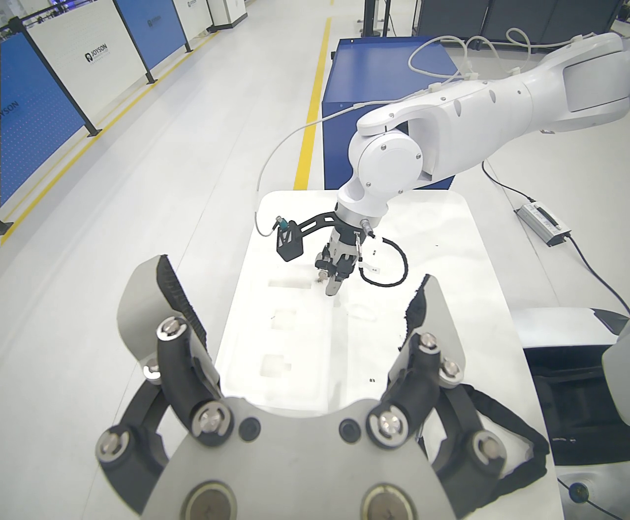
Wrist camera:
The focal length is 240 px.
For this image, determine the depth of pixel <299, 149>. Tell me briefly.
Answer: Pixel <299, 149> sits about 1.90 metres away.
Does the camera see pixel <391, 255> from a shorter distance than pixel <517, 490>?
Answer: no
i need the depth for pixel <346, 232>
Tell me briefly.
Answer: Somewhere near 0.37 metres.
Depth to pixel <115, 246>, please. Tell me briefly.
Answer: Somewhere near 1.53 metres.
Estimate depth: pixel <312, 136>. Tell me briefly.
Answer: 1.99 metres or so.
